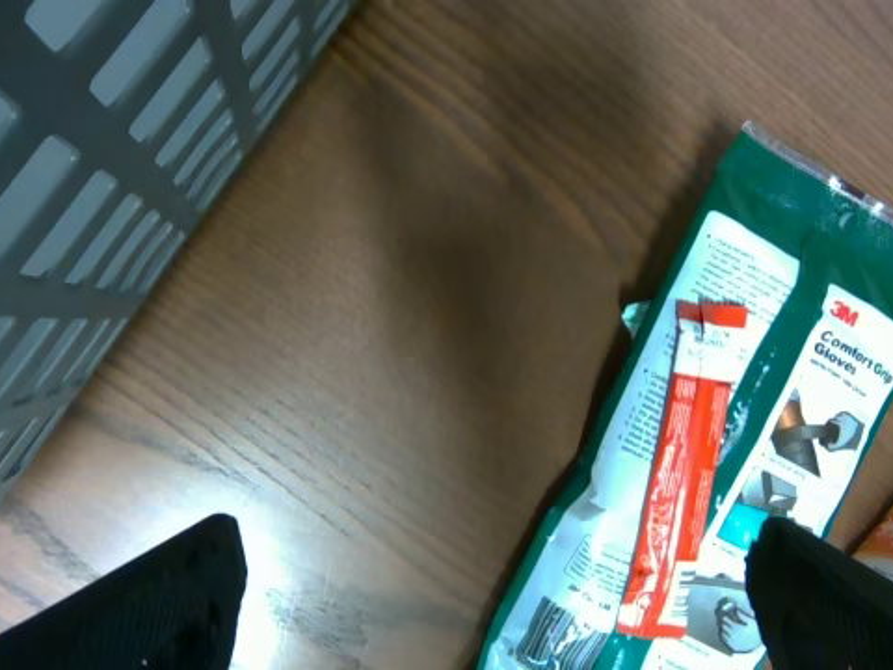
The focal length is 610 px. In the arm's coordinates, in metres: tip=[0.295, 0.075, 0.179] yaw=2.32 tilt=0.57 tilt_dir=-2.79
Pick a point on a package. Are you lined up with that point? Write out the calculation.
Package: at (799, 252)
Spot straight below the gripper: (391, 435)
Gap right in the picture ≈ 0.178 m
Gap up in the picture ≈ 0.084 m
Picture right, in the arm's axes = (cos(yaw), sin(yaw)) = (cos(2.32), sin(2.32)) = (-0.681, 0.732)
Picture up, in the arm's axes = (-sin(yaw), cos(yaw)) = (-0.732, -0.681)
Move = gap right · picture right + gap up · picture up = 0.178 · (-0.681, 0.732) + 0.084 · (-0.732, -0.681) = (-0.183, 0.073) m
New position = tip + move = (0.295, 0.075) + (-0.183, 0.073) = (0.112, 0.148) m
Length of the move = √((-0.183)² + 0.073²) = 0.197 m
Lined up (within 0.02 m)? 0.197 ≥ 0.02, so no
